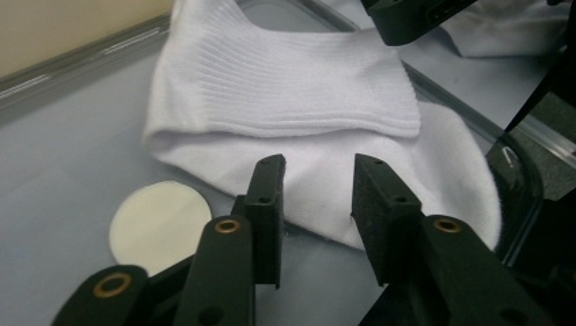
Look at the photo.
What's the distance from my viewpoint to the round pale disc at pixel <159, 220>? The depth is 10.9cm.
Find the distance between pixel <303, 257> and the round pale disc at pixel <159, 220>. About 5.6cm, straight-line.
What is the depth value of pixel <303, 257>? Roughly 11.2cm.
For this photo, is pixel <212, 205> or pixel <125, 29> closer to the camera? pixel <212, 205>
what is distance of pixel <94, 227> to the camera About 11.1cm from the camera.
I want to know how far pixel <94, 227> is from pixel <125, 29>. I get 10.8cm.
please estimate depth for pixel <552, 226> About 12.6cm.
